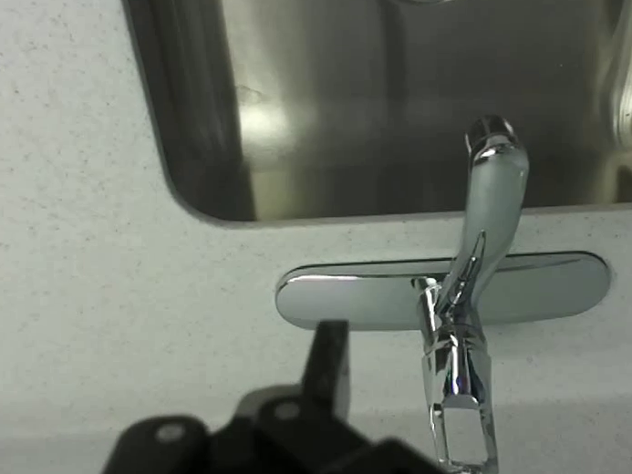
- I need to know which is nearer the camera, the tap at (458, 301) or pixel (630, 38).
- The tap at (458, 301).
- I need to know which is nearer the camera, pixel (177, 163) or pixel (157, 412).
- Pixel (177, 163).
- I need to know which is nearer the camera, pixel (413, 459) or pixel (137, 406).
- Pixel (413, 459).
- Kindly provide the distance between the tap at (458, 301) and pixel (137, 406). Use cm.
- 31.0 cm.
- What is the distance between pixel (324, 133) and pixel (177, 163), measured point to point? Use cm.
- 15.7 cm.
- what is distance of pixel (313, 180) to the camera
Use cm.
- 57.6 cm.
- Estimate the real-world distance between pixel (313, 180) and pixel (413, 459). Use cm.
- 48.9 cm.
